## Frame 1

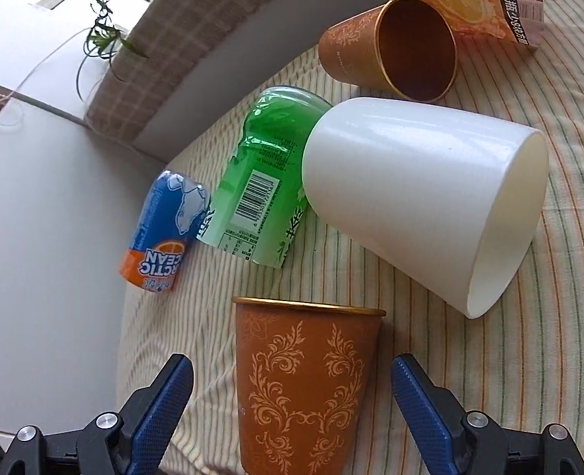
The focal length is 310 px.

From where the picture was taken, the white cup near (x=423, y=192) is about three inches away.
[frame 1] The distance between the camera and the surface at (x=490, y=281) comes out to four inches.
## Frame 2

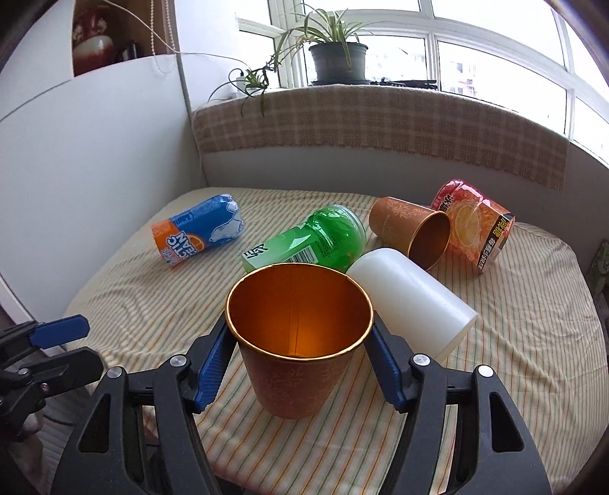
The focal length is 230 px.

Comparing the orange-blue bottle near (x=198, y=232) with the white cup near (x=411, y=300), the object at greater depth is the orange-blue bottle.
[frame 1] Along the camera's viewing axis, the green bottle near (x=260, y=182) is seven inches out.
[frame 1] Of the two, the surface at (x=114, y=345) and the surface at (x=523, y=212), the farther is the surface at (x=114, y=345).
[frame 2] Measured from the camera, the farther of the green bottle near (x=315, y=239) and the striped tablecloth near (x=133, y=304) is the striped tablecloth.
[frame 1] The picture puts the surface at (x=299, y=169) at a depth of seven inches.
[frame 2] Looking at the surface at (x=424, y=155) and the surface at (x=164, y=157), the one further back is the surface at (x=164, y=157).
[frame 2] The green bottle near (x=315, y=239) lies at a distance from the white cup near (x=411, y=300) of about four inches.
